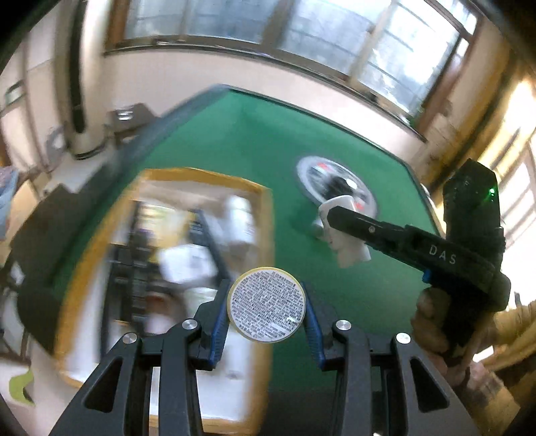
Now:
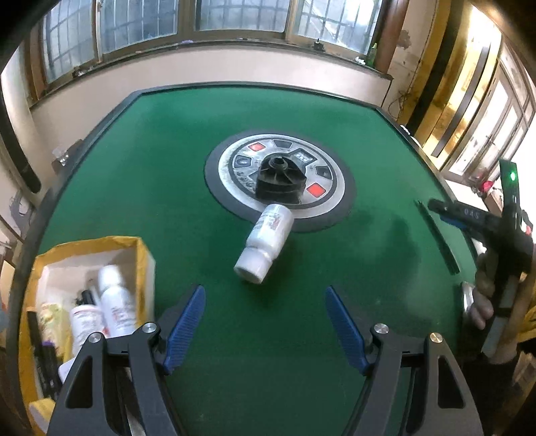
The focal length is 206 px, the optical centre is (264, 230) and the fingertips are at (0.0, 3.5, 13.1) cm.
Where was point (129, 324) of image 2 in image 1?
[255, 236]
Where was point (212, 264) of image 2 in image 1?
[298, 223]
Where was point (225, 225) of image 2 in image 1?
[306, 206]
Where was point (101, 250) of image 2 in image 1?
[226, 186]
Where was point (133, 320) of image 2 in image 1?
[257, 235]
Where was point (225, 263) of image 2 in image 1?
[305, 225]
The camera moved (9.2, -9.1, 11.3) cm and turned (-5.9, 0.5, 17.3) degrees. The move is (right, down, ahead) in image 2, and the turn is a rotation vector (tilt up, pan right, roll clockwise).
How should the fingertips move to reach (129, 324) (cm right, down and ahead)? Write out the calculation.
In image 1: (255, 236)
Lens distortion: too large to triangulate
Estimated depth ≈ 12.9 cm
Right of the camera ≈ -11.0 cm
Down from the camera ≈ 7.7 cm
Offset = (right, down, depth) - fingertips = (-11.0, 7.7, 12.9) - (0.0, 3.5, 13.1) = (-11.0, 4.2, -0.2) cm
Between the fingers? no
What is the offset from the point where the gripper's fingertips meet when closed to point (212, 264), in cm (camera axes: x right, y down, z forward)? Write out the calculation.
In image 1: (298, 223)
Lens distortion: small
Corrected for the turn = (298, 223) rotated by (5.9, -0.5, -17.3) degrees = (290, 192)
Disparity in x = 290 - 212 = 78 px
Pixels from centre = 290 - 264 = 26 px
Depth = (focal length · move right - pixels from centre · move ahead) / disparity = (206 · 9.2 - 26 · 11.3) / 78 = (1895.2 - 293.8) / 78 = 1601.4 / 78 = 20.5 cm
Right of the camera ≈ -5.4 cm
Down from the camera ≈ 3.5 cm
Offset = (right, down, depth) - fingertips = (-5.4, 3.5, 20.5) - (0.0, 3.5, 13.1) = (-5.4, 0.0, 7.4) cm
Between the fingers? no
